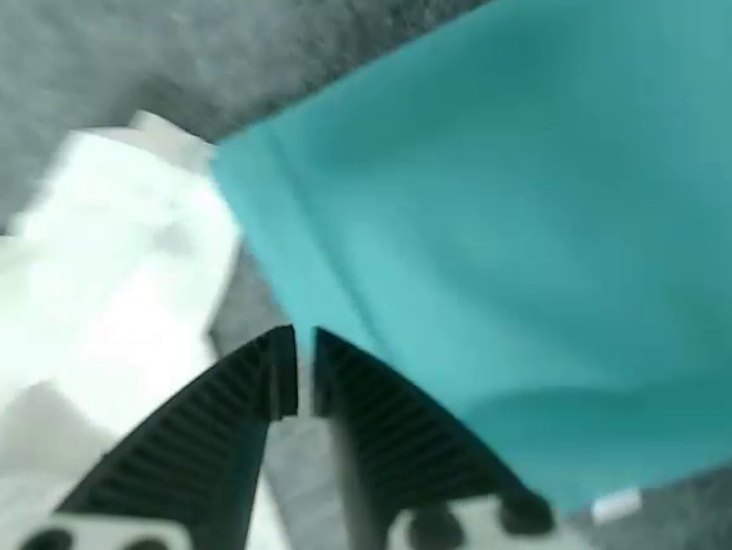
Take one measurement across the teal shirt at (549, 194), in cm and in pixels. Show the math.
Actual span ≈ 15.7 cm
Edges: (459, 18), (693, 474)
Span in the image = √((693 - 459)² + (474 - 18)²) = 513 px
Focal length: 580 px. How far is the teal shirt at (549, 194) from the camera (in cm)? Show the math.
Distance from the camera = focal length · actual span / span in the image = 580 · 15.7 / 513 = 17.8 cm
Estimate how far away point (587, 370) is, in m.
0.181
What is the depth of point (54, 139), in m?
0.194
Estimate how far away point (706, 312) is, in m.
0.175
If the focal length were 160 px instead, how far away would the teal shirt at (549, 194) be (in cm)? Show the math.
Distance from the camera = focal length · actual span / span in the image = 160 · 15.7 / 513 = 4.9 cm
